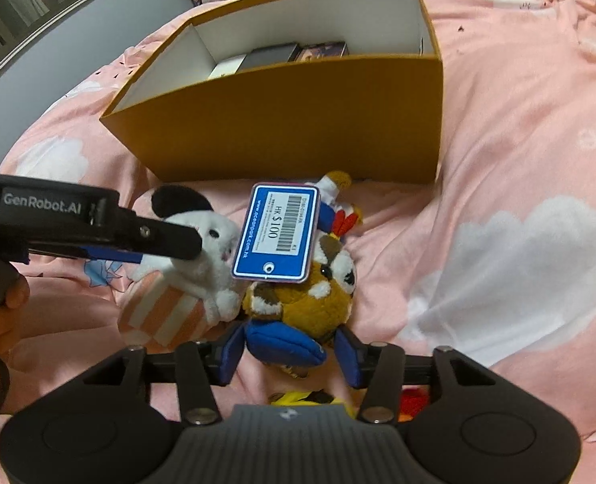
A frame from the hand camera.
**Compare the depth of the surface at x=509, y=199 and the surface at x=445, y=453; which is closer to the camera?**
the surface at x=445, y=453

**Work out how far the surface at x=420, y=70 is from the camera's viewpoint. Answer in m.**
0.14 m

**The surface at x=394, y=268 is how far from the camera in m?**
0.19 m

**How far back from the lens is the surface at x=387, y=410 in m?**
0.06 m

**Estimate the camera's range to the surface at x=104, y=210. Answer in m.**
0.10 m

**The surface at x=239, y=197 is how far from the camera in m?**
0.27 m

